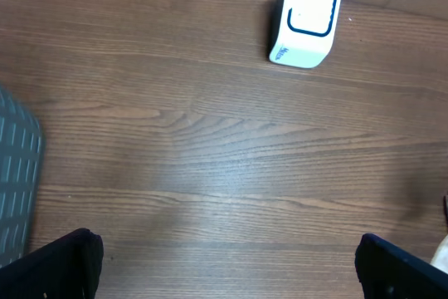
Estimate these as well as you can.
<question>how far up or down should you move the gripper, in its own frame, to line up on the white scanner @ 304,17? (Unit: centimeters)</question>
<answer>It's 7.4 centimeters up.</answer>
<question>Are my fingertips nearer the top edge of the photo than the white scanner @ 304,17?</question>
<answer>No.</answer>
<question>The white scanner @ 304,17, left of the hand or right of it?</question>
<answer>Right, that's it.</answer>
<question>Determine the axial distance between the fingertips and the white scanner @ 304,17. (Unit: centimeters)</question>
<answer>It's 38.2 centimeters.</answer>
